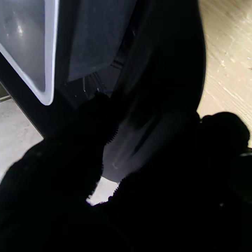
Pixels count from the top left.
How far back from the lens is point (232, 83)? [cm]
27.0
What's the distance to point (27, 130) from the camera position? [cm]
42.9
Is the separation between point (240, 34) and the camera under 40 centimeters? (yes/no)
Yes
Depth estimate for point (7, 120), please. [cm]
41.8
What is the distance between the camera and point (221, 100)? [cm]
29.8
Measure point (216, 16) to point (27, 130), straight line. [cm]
41.4
